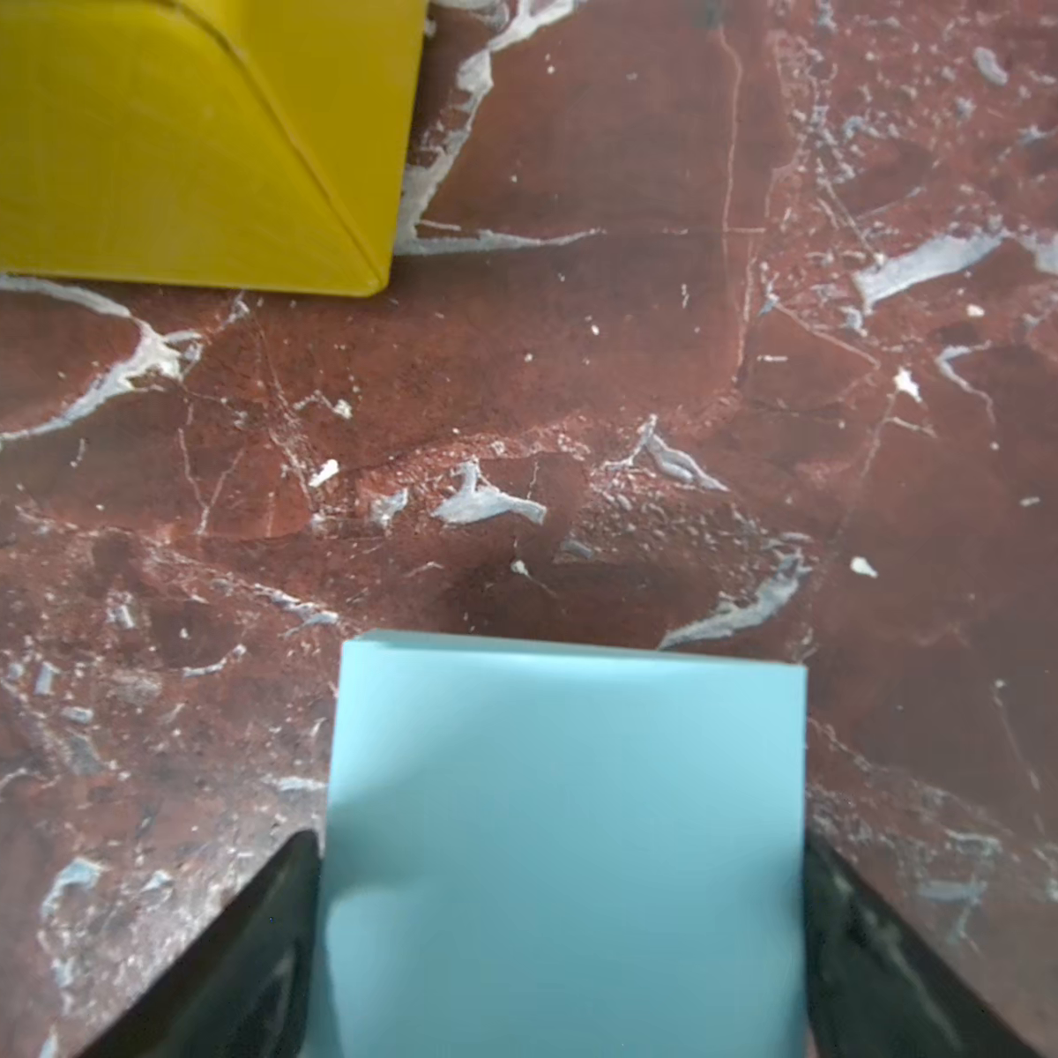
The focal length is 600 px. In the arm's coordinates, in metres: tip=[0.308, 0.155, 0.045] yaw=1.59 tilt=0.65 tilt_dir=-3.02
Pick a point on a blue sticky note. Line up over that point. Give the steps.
Blue sticky note: pixel (568, 821)
Where the gripper would land: (554, 859)
Offset right in the image ≈ 0.003 m
Offset up in the image ≈ 0.008 m
Image right, in the arm's axes = (cos(yaw), sin(yaw)) = (cos(1.59), sin(1.59)) = (-0.019, 1.000)
Image up, in the arm's axes = (-sin(yaw), cos(yaw)) = (-1.000, -0.019)
Move = offset right × image right + offset up × image up = 0.003 × (-0.019, 1.000) + 0.008 × (-1.000, -0.019) = (-0.008, 0.003) m
New position = tip + move = (0.308, 0.155) + (-0.008, 0.003) = (0.300, 0.158) m
Distance to move = √((-0.008)² + 0.003²) = 0.009 m
Already lined up (within 0.02 m)? 0.009 < 0.02, so yes
